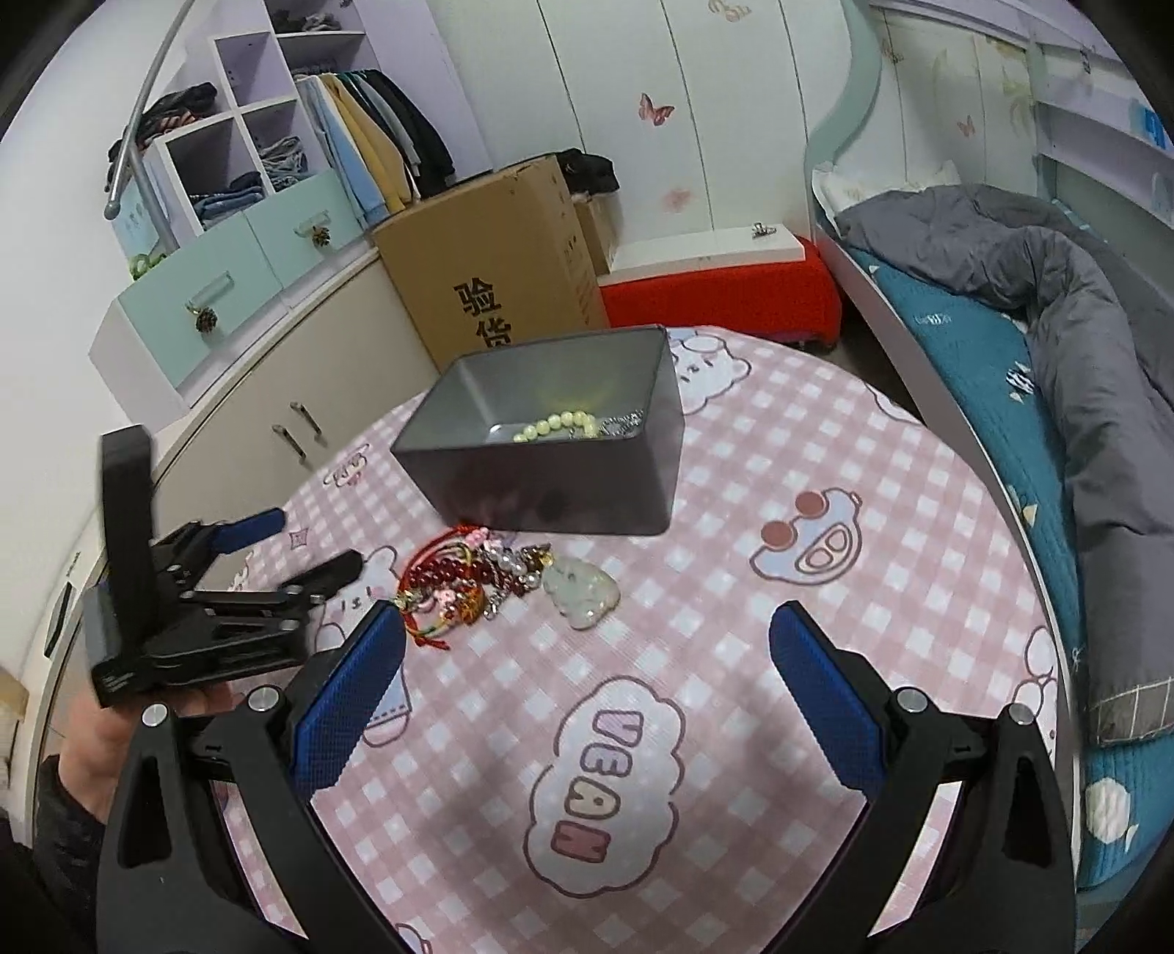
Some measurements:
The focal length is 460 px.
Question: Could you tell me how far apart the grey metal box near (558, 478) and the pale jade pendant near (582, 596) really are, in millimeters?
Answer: They're about 58 millimeters apart.

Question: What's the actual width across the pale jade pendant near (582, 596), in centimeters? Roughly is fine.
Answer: Best guess: 3 centimeters.

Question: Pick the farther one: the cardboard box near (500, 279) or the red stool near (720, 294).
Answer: That would be the red stool.

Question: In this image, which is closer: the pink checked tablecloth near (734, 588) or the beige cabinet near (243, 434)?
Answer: The pink checked tablecloth is closer to the camera.

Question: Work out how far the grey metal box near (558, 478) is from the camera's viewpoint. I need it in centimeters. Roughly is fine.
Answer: About 21 centimeters from the camera.

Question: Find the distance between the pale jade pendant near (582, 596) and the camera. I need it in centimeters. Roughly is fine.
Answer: It's 21 centimeters away.

